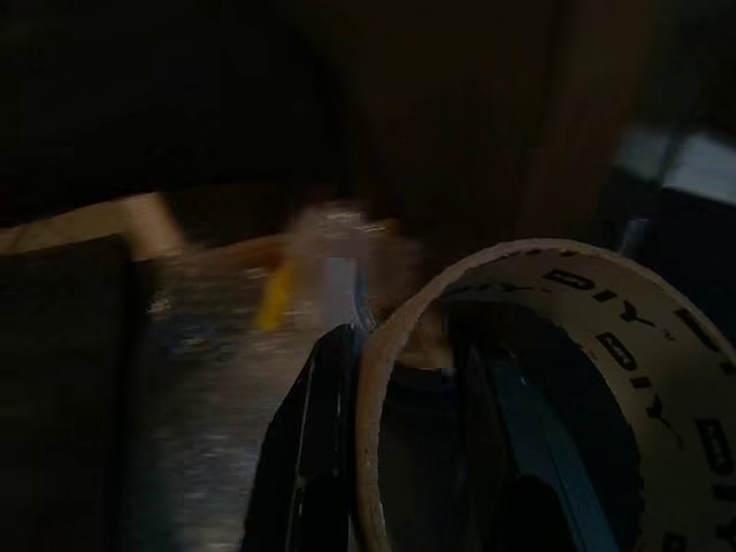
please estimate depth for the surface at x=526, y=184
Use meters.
0.402
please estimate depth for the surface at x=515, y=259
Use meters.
0.094
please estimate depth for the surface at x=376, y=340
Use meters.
0.085
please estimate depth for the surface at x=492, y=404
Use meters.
0.075
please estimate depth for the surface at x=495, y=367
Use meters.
0.080
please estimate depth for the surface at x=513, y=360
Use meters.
0.083
